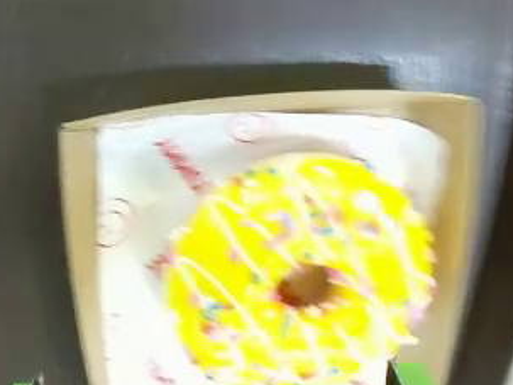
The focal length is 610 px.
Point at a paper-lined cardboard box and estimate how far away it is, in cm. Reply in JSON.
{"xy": [454, 221], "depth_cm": 20.8}
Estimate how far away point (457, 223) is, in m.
0.21
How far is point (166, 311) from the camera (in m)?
0.23
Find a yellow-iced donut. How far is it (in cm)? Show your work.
Location: (302, 272)
Edges: (181, 337), (415, 210)
Apparent size = sqrt((415 - 181)^2 + (337 - 210)^2) = 266 px
Physical size: about 9.0 cm
Depth = focal length * physical size / apparent size = 610 * 9.0 / 266 = 20.6 cm
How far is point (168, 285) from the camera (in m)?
0.20
